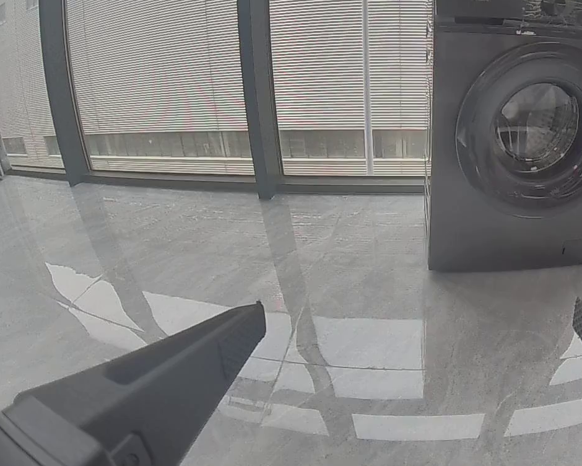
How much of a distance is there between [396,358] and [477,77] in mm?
705

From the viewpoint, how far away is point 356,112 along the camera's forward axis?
1374mm

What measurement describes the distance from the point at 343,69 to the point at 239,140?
65.7cm

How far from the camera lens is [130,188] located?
1.98 meters

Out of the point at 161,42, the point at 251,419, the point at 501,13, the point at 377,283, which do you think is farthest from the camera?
the point at 161,42

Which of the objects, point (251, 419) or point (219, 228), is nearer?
point (251, 419)

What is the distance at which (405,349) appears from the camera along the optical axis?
75.7 centimetres

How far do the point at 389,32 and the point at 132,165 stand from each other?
170.4 centimetres

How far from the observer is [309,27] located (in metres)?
1.24

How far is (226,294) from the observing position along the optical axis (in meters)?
1.07

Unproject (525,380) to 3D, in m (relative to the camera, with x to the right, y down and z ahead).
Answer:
(0.476, 0.365, 0.580)

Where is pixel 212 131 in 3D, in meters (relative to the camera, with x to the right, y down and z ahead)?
(-0.431, -0.508, 1.689)

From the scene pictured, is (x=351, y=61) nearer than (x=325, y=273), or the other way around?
(x=325, y=273)

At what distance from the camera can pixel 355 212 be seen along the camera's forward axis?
1369 mm

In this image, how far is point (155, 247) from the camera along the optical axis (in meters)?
1.36

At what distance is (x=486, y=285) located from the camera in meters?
0.84

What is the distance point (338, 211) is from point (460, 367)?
0.86 metres

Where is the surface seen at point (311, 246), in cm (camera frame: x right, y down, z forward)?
(7.1, 4.9, 120.9)

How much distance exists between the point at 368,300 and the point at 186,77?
1.40 meters

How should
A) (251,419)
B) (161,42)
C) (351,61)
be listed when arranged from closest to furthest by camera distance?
(251,419)
(351,61)
(161,42)

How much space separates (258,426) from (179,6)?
5.621 feet

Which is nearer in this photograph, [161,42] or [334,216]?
[334,216]

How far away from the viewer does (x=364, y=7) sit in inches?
43.53
